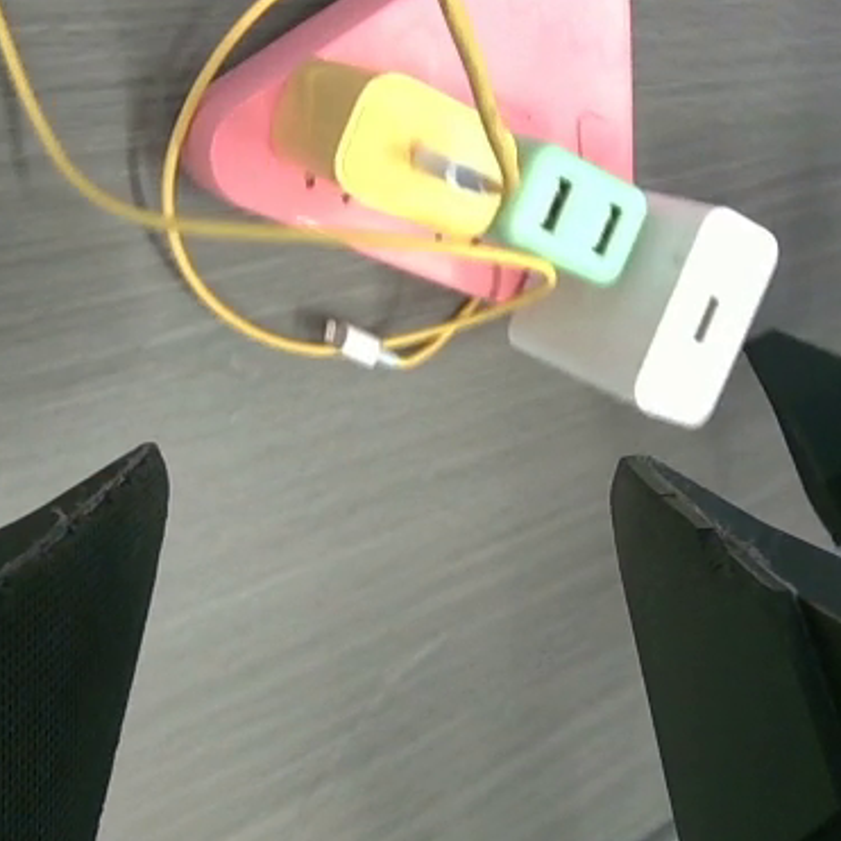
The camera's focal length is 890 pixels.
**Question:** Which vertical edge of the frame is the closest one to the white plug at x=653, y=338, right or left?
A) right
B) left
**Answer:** A

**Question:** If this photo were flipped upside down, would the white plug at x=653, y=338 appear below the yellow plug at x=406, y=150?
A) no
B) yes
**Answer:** A

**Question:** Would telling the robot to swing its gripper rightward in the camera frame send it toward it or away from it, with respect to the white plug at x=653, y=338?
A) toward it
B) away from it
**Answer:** A

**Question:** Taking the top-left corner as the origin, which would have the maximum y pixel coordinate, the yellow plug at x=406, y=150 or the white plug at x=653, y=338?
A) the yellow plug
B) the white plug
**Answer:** B

